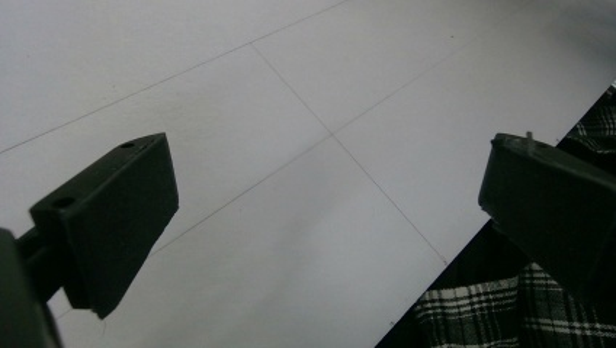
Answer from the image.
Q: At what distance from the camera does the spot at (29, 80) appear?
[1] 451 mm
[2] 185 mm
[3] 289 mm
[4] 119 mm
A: [2] 185 mm
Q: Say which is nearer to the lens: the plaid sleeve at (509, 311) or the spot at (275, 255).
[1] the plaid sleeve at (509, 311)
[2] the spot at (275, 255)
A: [2] the spot at (275, 255)
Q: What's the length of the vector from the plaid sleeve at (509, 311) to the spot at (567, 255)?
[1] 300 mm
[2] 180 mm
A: [2] 180 mm
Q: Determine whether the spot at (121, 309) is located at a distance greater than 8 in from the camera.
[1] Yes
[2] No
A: [2] No
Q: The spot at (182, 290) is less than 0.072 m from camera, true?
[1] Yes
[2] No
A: [2] No
